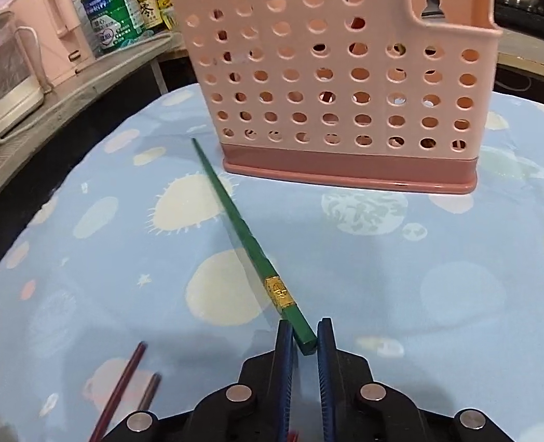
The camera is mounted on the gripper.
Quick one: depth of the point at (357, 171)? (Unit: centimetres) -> 19.6 centimetres
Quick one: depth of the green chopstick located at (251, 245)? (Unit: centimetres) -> 18.0 centimetres
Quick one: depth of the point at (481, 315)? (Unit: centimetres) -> 12.1 centimetres
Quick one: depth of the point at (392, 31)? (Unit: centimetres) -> 12.8 centimetres
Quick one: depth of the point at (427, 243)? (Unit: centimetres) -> 15.8 centimetres
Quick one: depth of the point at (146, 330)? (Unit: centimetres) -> 15.8 centimetres
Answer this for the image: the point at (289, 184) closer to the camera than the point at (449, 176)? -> no
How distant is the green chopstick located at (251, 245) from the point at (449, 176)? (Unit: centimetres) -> 12.7 centimetres
